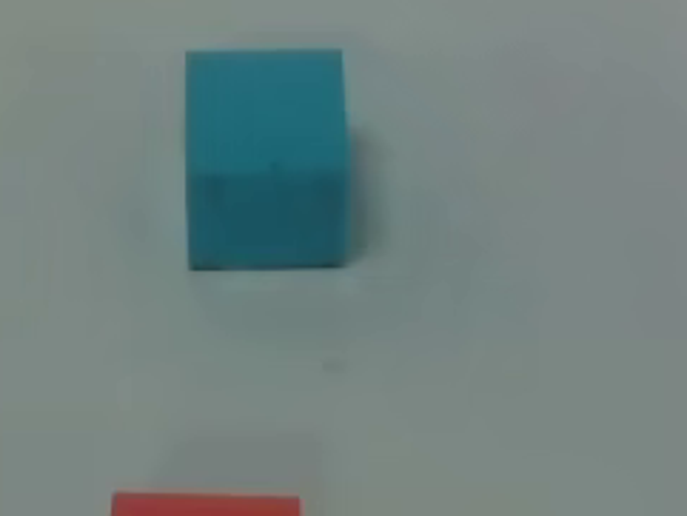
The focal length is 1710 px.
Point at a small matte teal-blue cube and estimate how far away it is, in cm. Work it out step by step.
Pixel: (263, 109)
Opposite edges: (267, 52), (267, 266)
Size in the image = 266 - 52 = 214 px
True size: about 5.1 cm
Distance = focal length * true size / size in the image = 1710 * 5.1 / 214 = 40.8 cm
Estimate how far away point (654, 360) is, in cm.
39.8
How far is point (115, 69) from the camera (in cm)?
46.2
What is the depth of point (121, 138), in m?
0.45
